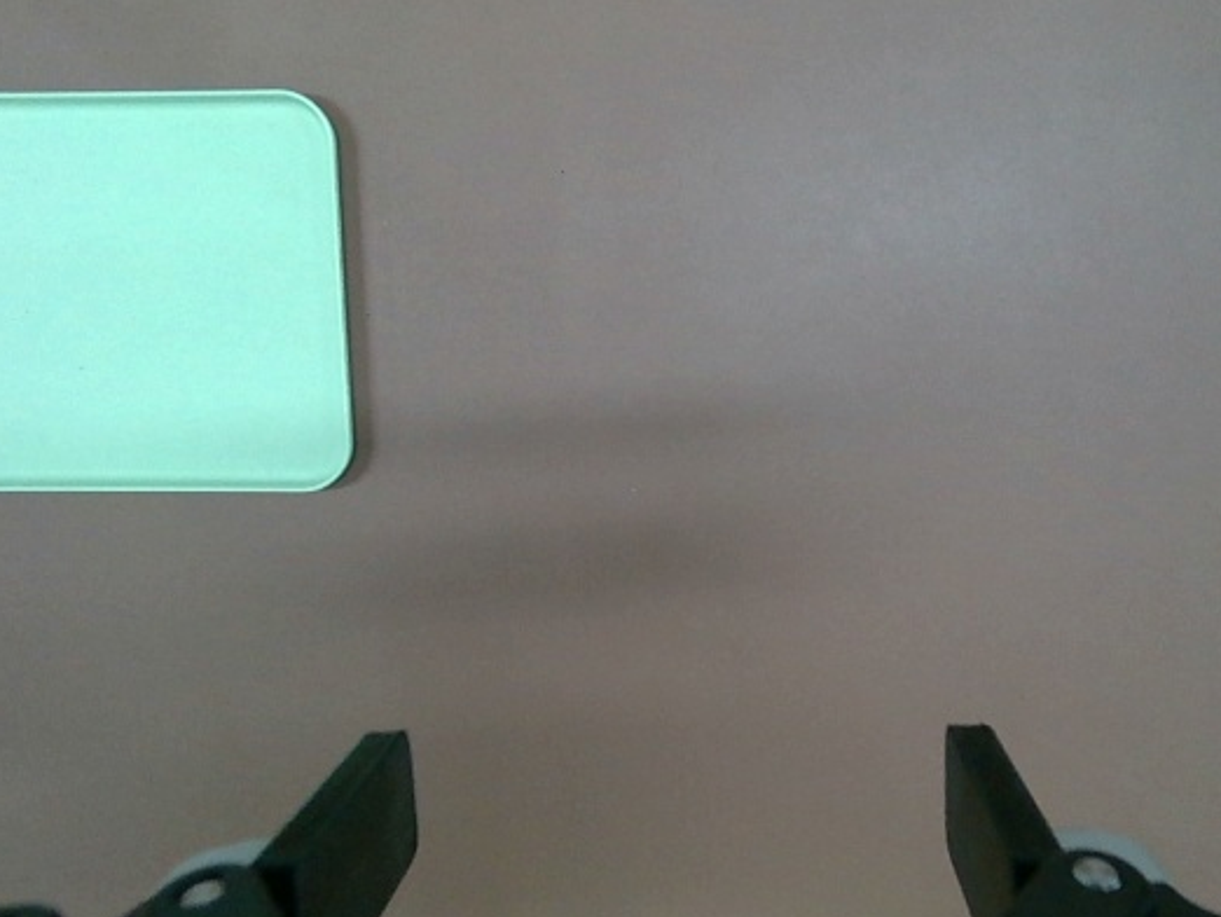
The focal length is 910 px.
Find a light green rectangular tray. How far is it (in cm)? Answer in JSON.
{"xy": [164, 265], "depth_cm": 60.4}
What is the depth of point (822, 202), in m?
0.58
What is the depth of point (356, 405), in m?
0.61
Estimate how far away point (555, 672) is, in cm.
63.0
